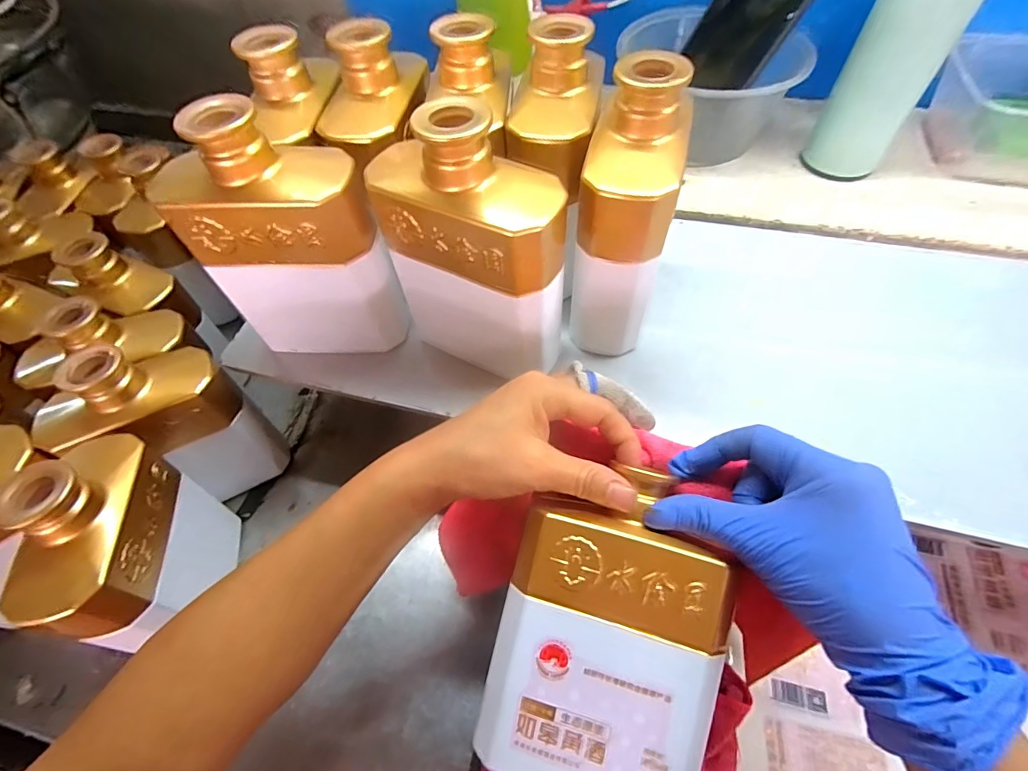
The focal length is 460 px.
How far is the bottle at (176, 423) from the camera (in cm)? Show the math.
Edge pixels: (51, 382), (288, 448)
Real span: about 18.9 cm
Span in the image = sqrt((288 - 51)^2 + (448 - 382)^2) = 246 px
Depth = focal length * real span / span in the image = 460 * 18.9 / 246 = 35.3 cm
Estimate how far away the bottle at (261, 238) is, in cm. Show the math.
Edge pixels: (190, 102), (390, 350)
Real span: about 20.0 cm
Span in the image = sqrt((390 - 190)^2 + (350 - 102)^2) = 319 px
Depth = focal length * real span / span in the image = 460 * 20.0 / 319 = 28.8 cm
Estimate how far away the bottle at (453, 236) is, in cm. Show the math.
Edge pixels: (433, 99), (534, 371)
Real span: about 17.5 cm
Span in the image = sqrt((534 - 433)^2 + (371 - 99)^2) = 290 px
Depth = focal length * real span / span in the image = 460 * 17.5 / 290 = 27.8 cm
